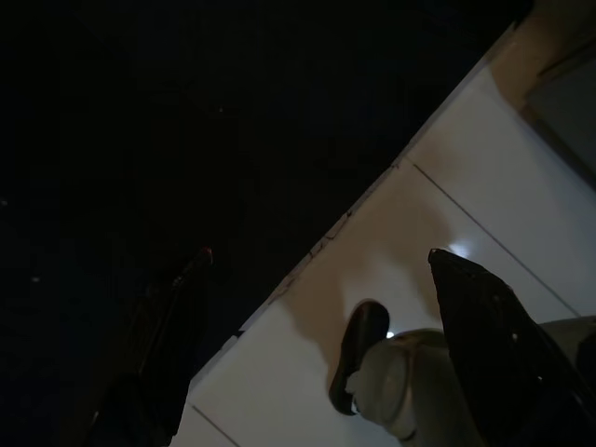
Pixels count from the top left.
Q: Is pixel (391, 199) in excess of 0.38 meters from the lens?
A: Yes.
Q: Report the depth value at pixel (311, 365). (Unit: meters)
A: Depth: 0.644 meters.
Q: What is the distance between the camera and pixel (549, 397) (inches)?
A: About 2.5 inches from the camera.
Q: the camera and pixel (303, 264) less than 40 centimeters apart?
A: No.
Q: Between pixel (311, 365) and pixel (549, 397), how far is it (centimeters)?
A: Roughly 61.9 centimeters.
